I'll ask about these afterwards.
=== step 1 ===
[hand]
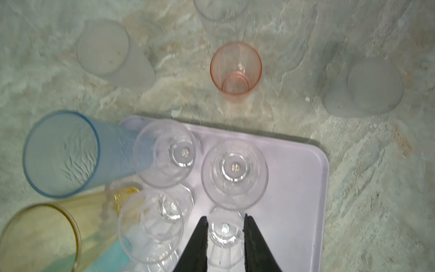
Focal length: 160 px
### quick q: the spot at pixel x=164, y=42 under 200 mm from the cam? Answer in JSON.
{"result": false}

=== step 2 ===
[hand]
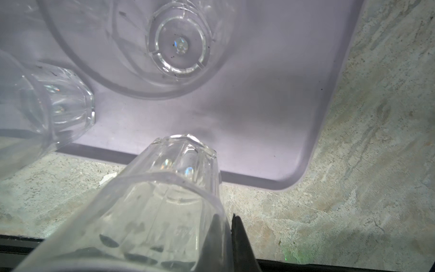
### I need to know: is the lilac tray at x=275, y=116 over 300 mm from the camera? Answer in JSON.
{"result": false}

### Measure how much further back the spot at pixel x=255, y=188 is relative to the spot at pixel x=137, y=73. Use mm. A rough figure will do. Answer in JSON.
{"result_mm": 24}

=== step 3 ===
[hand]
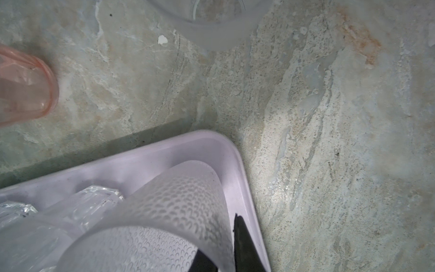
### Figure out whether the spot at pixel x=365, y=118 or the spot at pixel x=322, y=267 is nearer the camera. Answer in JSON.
{"result": "spot at pixel x=365, y=118"}

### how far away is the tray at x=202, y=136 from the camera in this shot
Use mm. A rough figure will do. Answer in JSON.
{"result_mm": 151}

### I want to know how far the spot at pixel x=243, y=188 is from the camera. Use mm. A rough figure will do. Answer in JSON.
{"result_mm": 158}

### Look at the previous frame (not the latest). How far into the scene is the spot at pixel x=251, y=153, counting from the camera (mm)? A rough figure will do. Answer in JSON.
{"result_mm": 180}

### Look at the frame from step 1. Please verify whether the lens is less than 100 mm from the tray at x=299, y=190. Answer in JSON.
{"result": false}

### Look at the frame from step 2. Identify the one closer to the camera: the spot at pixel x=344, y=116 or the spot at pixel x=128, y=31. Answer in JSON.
{"result": "spot at pixel x=128, y=31"}

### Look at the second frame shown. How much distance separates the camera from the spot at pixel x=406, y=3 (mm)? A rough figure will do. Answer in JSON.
{"result_mm": 152}

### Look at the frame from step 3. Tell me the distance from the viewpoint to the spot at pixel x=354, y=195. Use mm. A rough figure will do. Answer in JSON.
{"result_mm": 158}

